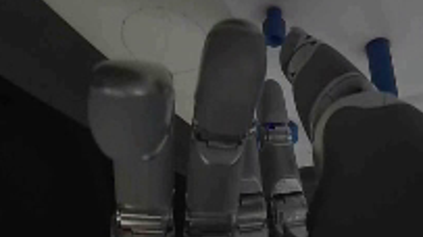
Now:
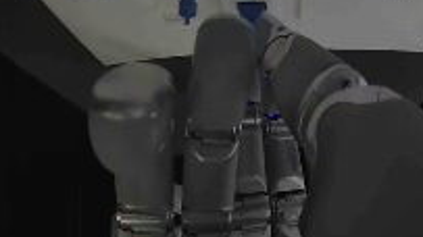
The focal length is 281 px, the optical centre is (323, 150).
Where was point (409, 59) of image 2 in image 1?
out of view
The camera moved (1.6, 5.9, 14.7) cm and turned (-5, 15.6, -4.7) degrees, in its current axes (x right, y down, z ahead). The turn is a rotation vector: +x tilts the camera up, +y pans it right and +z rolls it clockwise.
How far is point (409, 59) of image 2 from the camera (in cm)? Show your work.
Match in image 1: out of view, so can't triangulate
Estimated depth: about 36.0 cm
